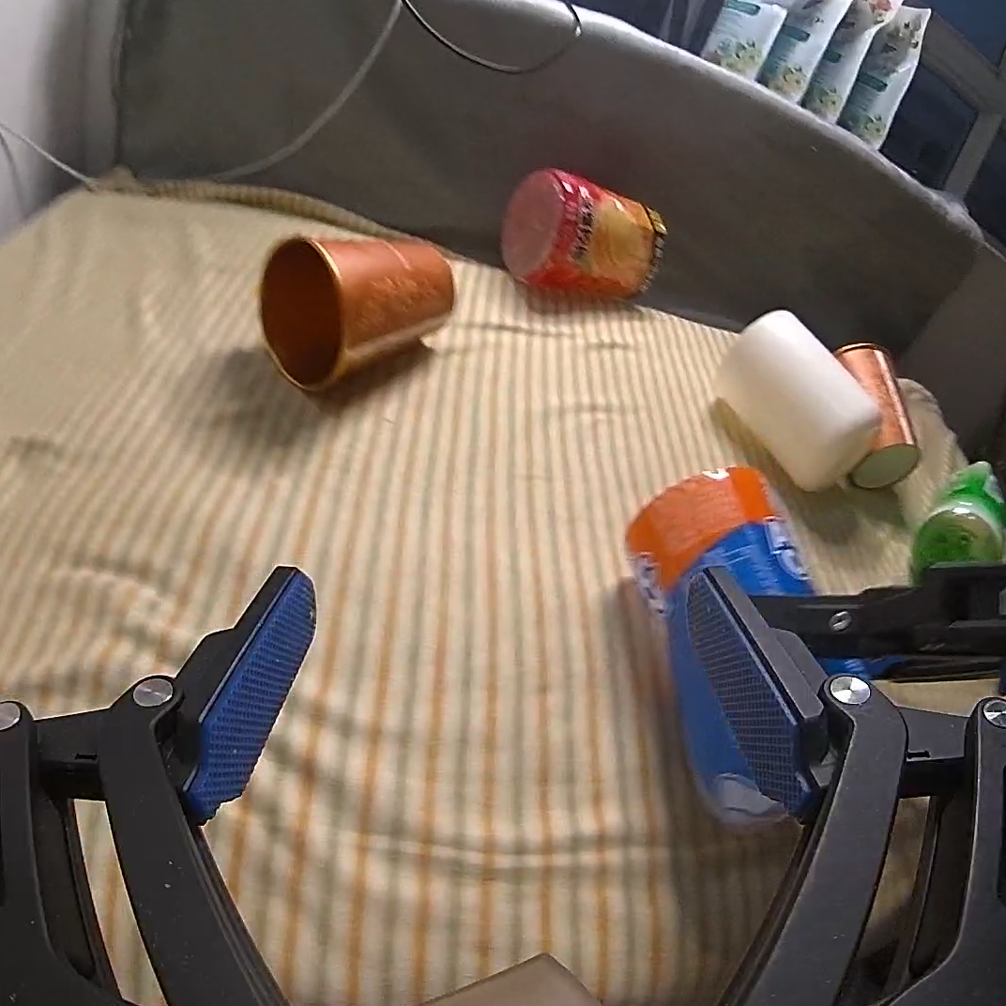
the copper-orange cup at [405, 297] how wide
2.4 inches

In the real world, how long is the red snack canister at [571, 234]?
4.6 inches

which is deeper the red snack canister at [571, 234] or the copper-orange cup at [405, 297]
the red snack canister

